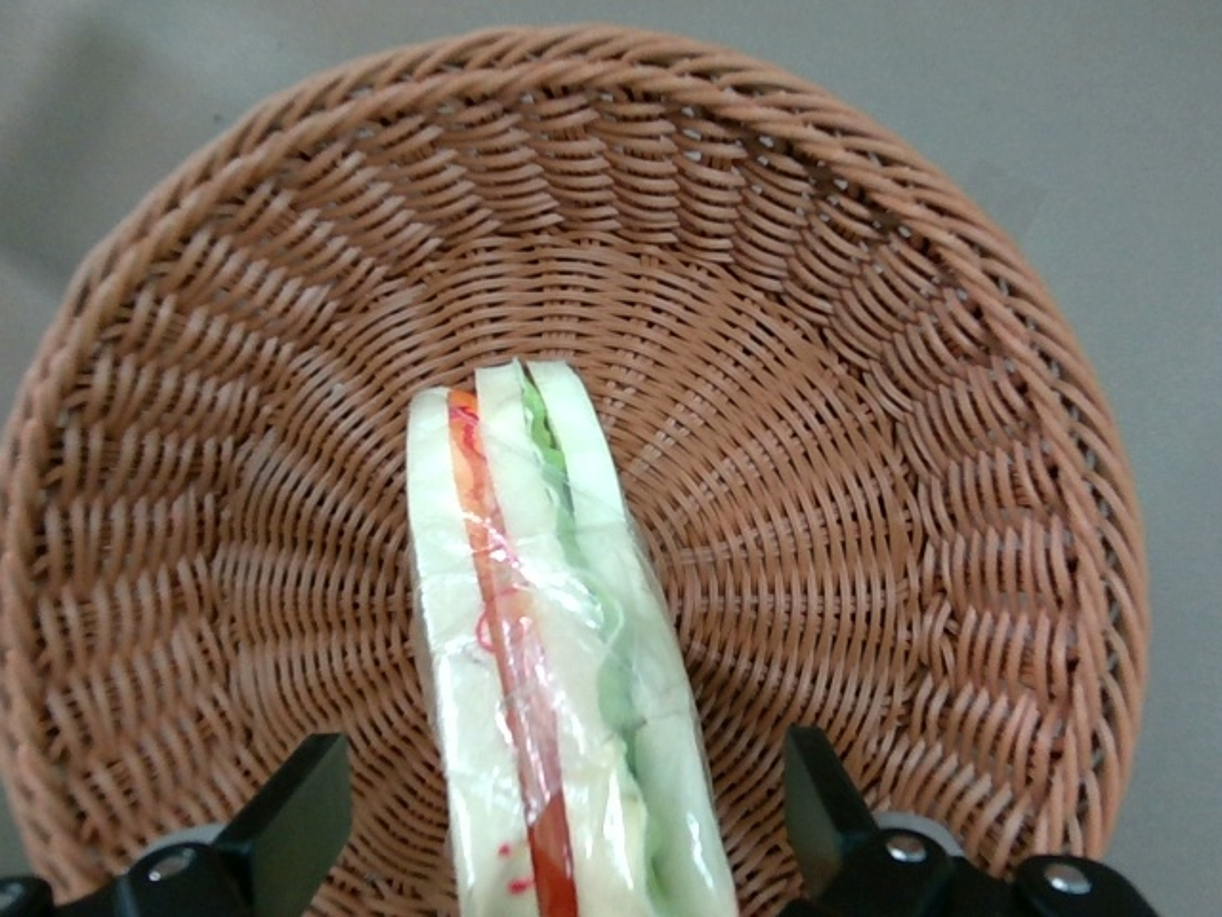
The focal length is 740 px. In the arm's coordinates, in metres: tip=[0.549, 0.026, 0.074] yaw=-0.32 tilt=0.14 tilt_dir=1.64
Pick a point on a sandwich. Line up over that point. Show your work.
Sandwich: at (556, 690)
Spot straight below the gripper: (561, 706)
Error right in the picture ~ 0.003 m
Error up in the picture ~ 0.013 m
Picture right, in the arm's axes = (cos(yaw), sin(yaw)) = (cos(-0.32), sin(-0.32)) = (0.949, -0.315)
Picture up, in the arm's axes = (-sin(yaw), cos(yaw)) = (0.315, 0.949)
Move = error right * picture right + error up * picture up = 0.003 * (0.949, -0.315) + 0.013 * (0.315, 0.949) = (0.007, 0.011) m
Goal = tip + move = (0.549, 0.026) + (0.007, 0.011) = (0.556, 0.037) m
Distance to move = sqrt(0.007**2 + 0.011**2) = 0.013 m
Lined up already (within 0.02 m)? 0.013 < 0.02, so yes
